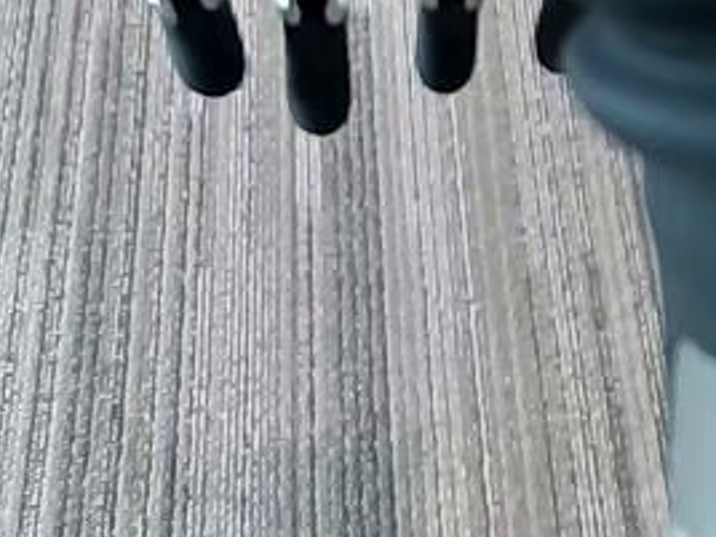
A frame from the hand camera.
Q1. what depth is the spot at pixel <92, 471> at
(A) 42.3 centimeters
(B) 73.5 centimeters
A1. A

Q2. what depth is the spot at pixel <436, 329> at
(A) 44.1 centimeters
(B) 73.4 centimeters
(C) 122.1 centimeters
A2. A

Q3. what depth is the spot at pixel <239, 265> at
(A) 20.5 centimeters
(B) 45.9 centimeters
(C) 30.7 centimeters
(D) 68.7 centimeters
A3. B

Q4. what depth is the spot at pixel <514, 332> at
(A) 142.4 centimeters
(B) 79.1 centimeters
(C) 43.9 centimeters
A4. C

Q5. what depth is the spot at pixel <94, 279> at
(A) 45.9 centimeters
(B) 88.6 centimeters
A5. A

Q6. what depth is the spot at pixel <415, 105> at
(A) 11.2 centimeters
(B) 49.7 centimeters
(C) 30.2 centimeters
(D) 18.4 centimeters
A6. B

